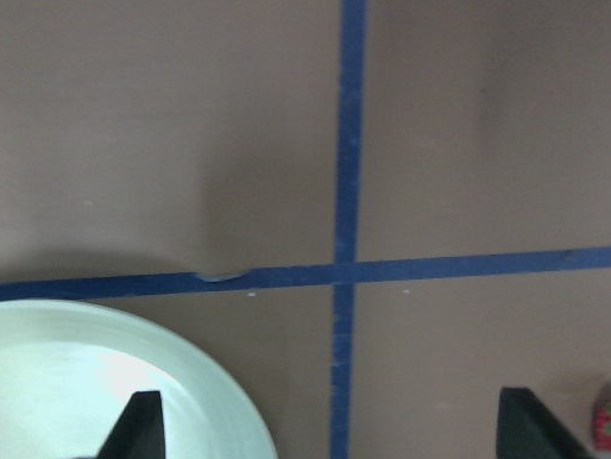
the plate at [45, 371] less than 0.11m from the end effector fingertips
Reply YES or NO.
NO
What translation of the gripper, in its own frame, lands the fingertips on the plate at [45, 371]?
left: 0.119m, then down: 0.023m, then forward: 0.077m
